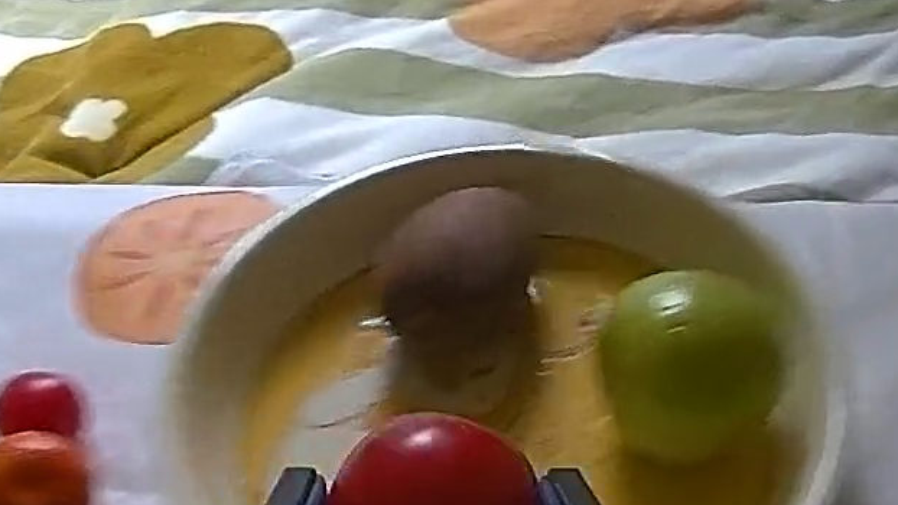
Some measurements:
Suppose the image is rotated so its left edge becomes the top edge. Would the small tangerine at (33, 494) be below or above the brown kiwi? Above.
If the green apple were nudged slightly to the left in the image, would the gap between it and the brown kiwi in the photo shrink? Yes.
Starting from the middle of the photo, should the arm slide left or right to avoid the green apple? Left.
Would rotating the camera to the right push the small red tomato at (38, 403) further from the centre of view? Yes.
